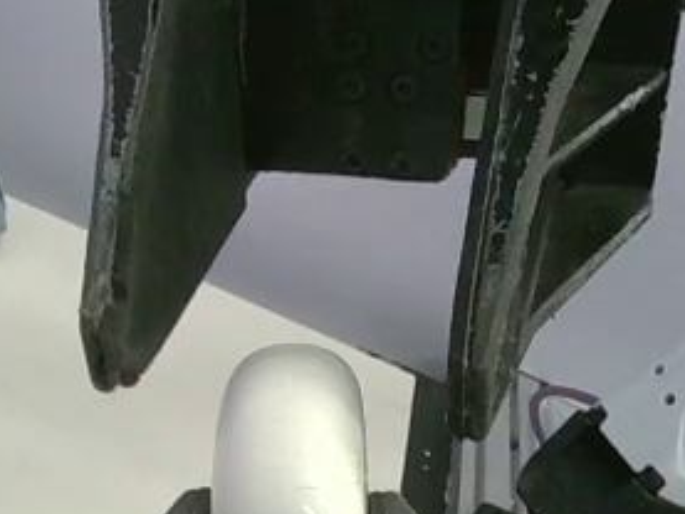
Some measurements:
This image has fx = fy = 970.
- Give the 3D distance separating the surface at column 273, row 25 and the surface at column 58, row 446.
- 42.3 cm
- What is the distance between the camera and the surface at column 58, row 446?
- 54.5 cm
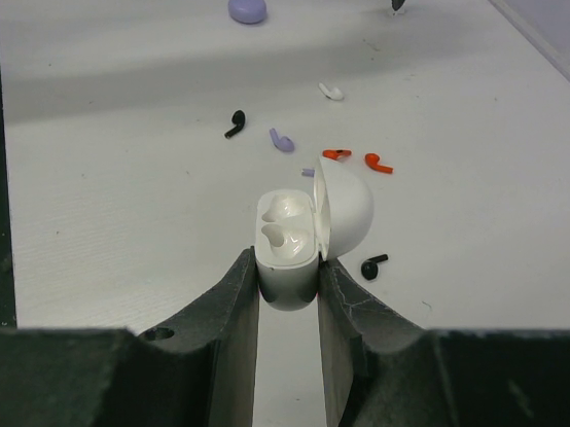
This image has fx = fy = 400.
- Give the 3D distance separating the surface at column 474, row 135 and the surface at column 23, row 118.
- 48.1 cm
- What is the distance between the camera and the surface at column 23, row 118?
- 38.5 cm
